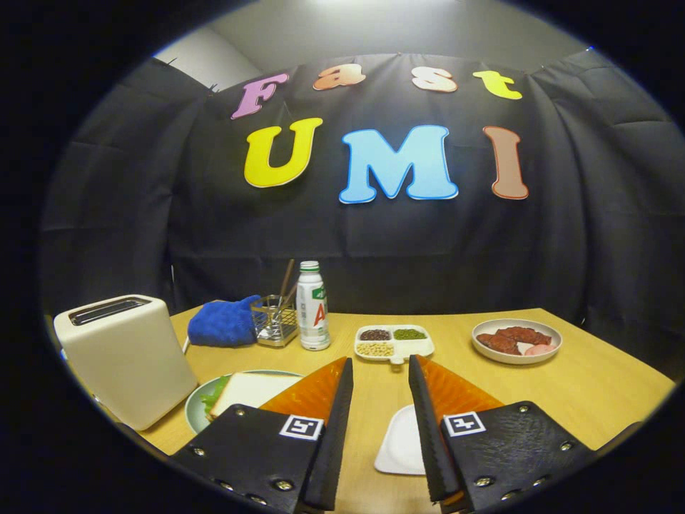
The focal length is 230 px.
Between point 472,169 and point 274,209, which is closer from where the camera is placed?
point 472,169

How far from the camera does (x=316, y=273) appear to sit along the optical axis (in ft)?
1.52

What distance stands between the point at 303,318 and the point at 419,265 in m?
0.38

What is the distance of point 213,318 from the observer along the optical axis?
479mm

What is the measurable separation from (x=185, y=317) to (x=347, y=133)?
855mm

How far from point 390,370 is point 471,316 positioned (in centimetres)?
36.6

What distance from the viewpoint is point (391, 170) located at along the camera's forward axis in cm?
65.0

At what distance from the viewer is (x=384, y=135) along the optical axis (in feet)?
2.14

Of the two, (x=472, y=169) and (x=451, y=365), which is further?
(x=472, y=169)

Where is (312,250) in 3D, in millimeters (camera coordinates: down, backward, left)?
(-22, -727, 93)

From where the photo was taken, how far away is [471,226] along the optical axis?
0.60 metres

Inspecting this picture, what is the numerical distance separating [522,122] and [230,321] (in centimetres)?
116.0

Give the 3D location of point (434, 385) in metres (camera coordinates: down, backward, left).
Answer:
(0.073, -0.093, -0.043)

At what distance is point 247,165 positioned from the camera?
31.10 inches

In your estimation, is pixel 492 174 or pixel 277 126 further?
pixel 277 126

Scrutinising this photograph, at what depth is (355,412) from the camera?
248 millimetres

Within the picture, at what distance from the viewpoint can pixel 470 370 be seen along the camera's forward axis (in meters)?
0.31
